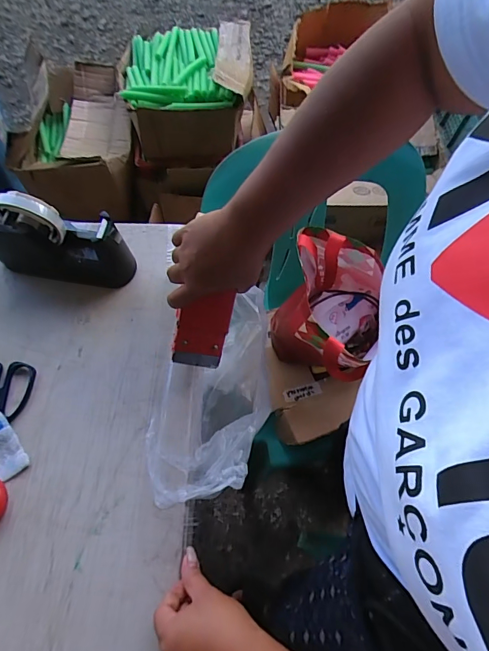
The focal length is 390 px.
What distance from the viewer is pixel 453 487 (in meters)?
0.154

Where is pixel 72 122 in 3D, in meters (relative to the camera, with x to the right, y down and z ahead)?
(-0.514, -0.608, 1.156)

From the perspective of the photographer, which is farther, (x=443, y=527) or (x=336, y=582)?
(x=336, y=582)

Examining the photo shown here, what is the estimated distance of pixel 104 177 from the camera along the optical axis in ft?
3.569

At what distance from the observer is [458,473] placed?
15.3cm

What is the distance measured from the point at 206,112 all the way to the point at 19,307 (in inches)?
29.88

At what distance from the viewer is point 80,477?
44.5 cm

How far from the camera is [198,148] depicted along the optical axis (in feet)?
3.712

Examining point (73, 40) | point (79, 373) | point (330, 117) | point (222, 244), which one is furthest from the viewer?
point (73, 40)

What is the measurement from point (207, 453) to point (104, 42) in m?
2.233

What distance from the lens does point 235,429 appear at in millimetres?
546

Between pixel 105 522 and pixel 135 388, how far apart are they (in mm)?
148

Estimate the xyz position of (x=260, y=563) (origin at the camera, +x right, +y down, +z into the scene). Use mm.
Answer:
(43, 638, 1074)

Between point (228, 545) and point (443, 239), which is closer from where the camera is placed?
point (443, 239)

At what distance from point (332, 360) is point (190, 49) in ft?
3.522

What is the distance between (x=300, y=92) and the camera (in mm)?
1177

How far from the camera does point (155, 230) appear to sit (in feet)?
1.880

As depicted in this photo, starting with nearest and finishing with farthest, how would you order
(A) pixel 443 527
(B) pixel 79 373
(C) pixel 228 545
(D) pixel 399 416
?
1. (A) pixel 443 527
2. (D) pixel 399 416
3. (B) pixel 79 373
4. (C) pixel 228 545

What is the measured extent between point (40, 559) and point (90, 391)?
0.179 metres

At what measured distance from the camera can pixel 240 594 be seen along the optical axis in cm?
100.7

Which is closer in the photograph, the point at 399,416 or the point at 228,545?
the point at 399,416

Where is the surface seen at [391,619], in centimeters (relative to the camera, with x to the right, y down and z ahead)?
(10.6, 21.2, 29.2)

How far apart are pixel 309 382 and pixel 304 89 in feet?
3.033
